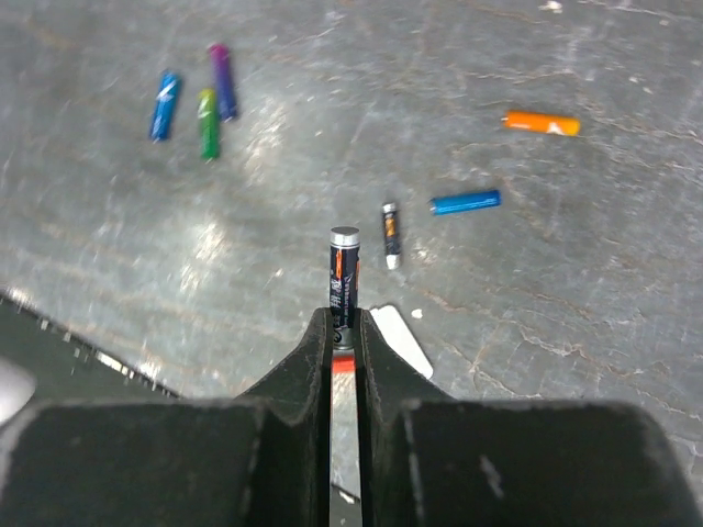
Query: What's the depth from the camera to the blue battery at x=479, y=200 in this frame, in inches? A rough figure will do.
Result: Estimated at 10 in.
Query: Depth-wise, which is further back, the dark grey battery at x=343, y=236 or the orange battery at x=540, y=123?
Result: That's the orange battery.
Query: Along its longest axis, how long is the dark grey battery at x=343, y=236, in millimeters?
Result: Roughly 43 mm.
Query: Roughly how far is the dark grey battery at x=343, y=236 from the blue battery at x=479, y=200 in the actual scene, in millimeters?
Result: Straight line: 158 mm.
